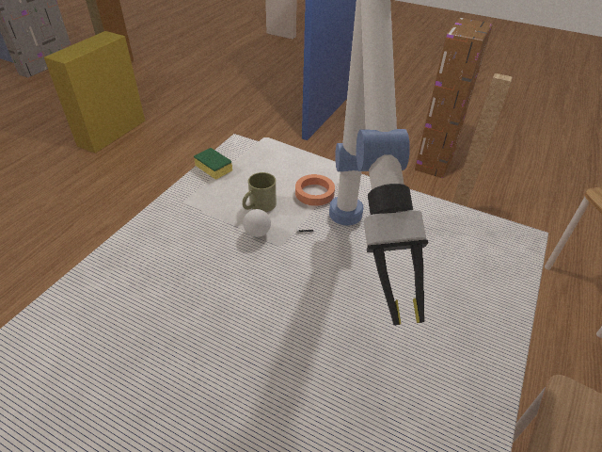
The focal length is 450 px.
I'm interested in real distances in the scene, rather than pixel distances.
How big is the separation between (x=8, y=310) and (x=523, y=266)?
6.469 feet

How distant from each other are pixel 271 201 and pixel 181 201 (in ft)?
0.797

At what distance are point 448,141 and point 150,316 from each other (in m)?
2.039

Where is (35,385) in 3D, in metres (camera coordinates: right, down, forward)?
(-0.477, 0.286, 0.813)

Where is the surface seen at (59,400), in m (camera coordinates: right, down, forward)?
(-0.423, 0.306, 0.794)

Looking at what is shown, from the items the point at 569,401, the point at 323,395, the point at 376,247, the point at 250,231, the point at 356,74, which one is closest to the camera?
the point at 376,247

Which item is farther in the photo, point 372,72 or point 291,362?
point 291,362

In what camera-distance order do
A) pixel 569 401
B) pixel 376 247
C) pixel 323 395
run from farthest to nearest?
pixel 569 401
pixel 323 395
pixel 376 247

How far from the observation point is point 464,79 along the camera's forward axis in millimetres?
2257

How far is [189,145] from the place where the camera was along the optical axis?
112.44 inches

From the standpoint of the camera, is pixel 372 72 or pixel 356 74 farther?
pixel 356 74

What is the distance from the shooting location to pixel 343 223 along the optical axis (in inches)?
44.46

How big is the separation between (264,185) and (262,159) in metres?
0.173

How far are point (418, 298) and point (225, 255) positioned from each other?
537 mm

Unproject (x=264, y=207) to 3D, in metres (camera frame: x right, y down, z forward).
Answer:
(-0.092, -0.047, 1.157)

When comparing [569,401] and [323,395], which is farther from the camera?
[569,401]

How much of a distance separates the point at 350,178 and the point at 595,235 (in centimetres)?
190.0

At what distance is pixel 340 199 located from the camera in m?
1.112

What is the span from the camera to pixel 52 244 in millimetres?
2203

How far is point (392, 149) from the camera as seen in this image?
68.8 cm

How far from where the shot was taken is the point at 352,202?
3.635 ft

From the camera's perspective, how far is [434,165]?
8.630 feet

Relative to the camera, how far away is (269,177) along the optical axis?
1.168 meters
